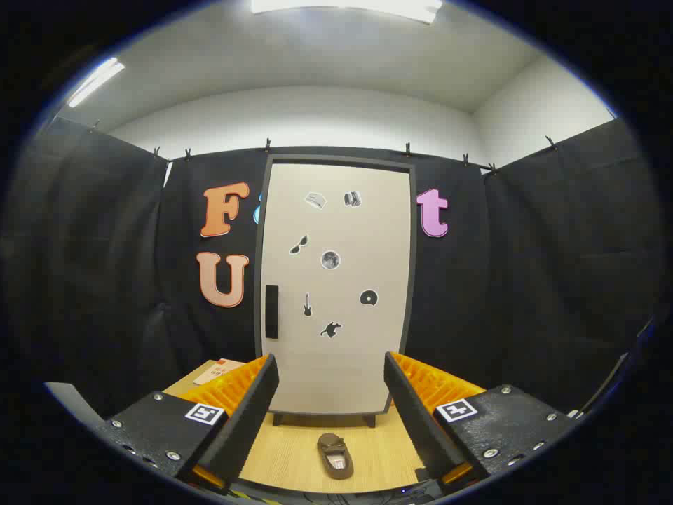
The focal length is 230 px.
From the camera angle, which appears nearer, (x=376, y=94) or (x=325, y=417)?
(x=325, y=417)

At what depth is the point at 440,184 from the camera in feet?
3.645

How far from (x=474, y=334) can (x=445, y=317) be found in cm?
23.3

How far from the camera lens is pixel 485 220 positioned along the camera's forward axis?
3.490ft

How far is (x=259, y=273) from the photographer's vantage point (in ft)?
1.616

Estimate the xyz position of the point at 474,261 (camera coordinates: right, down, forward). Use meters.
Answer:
(0.731, 0.050, 1.063)

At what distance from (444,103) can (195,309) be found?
233.1 centimetres

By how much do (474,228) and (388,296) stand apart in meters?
0.884

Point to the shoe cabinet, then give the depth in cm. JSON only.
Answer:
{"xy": [336, 287], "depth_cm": 50.3}

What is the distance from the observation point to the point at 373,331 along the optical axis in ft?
1.647

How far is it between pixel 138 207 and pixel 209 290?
0.671 metres

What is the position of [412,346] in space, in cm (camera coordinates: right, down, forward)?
(40.5, 56.3, 106.8)

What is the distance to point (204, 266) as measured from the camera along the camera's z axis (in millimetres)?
1003

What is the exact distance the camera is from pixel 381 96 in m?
1.253

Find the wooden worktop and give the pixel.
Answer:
(294,452)

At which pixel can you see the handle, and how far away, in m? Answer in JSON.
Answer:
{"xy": [271, 312], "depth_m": 0.473}

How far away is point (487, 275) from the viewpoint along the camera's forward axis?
1044 mm

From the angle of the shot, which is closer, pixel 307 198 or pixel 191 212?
pixel 307 198

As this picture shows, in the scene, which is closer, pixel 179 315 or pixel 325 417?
pixel 325 417

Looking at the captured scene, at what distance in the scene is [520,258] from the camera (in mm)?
852
